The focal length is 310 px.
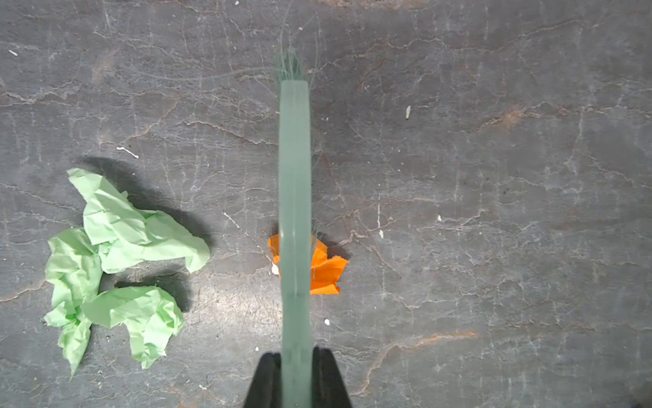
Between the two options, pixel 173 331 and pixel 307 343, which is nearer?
pixel 307 343

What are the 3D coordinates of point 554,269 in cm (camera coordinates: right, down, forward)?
(19.0, 5.0, 28.8)

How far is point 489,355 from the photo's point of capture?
287mm

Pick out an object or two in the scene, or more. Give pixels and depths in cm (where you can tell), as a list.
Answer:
- table [535,102]: 26.2 cm
- brush [294,180]

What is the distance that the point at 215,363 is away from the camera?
240 mm

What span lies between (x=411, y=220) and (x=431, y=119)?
0.074 metres

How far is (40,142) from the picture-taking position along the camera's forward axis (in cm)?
19.3

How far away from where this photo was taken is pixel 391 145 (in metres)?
0.243

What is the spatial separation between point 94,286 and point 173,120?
0.118 m

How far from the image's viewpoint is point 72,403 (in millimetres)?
222

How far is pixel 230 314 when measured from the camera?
23.7 cm

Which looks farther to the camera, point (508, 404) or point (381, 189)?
point (508, 404)

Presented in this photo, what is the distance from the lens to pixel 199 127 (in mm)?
213

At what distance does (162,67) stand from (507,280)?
0.310 m

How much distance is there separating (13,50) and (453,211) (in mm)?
330

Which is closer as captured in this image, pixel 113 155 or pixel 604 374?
pixel 113 155

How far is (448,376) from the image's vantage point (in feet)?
0.926

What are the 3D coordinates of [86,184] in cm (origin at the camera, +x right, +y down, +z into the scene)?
(-15.4, -1.2, 18.6)
